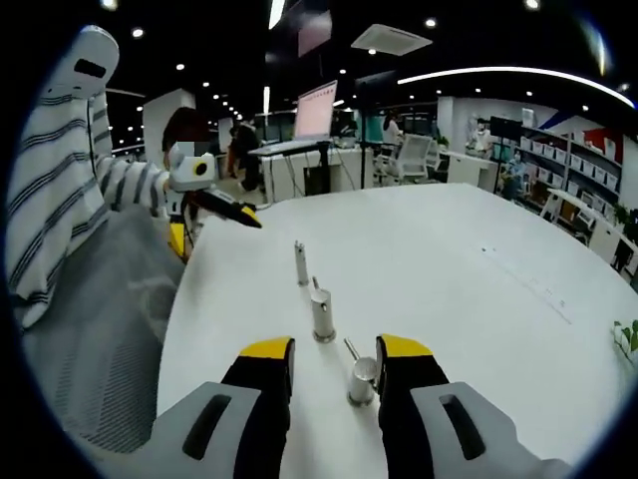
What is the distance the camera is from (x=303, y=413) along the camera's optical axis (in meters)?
0.144

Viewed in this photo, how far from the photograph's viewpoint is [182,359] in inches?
7.08

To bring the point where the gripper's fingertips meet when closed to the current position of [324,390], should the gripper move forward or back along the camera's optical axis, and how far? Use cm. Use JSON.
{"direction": "forward", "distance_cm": 4.1}

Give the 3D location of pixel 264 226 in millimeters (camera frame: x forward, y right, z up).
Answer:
(494, -156, 44)

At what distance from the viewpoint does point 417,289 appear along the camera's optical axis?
28.4cm

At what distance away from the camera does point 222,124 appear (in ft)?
15.150

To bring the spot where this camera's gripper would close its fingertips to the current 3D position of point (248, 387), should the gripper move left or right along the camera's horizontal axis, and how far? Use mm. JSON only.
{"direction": "left", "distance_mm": 34}

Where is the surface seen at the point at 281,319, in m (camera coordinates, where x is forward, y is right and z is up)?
(0.248, -0.059, -0.094)

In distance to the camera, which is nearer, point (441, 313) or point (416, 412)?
point (416, 412)

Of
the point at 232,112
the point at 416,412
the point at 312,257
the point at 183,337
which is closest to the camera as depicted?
the point at 416,412

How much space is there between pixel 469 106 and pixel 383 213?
19.426 feet

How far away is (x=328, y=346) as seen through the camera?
0.213 m

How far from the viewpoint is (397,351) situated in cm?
8.2

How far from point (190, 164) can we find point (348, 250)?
1.029 ft

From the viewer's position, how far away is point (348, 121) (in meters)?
4.493

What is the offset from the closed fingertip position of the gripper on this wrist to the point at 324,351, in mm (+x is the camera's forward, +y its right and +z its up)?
(81, -9, -54)

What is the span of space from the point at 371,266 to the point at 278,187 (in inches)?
77.50

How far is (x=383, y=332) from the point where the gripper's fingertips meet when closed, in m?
0.122

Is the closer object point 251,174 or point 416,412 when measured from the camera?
point 416,412

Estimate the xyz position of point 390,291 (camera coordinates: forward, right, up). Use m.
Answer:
(0.285, 0.086, -0.067)

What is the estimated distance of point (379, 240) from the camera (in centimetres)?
41.2

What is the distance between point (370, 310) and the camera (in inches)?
10.11

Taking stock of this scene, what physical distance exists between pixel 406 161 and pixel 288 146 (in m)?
1.897

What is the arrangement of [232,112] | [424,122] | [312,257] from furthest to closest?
[424,122] → [232,112] → [312,257]

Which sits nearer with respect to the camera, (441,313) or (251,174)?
(441,313)

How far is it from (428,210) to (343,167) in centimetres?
170.6

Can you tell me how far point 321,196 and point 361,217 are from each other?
0.707ft
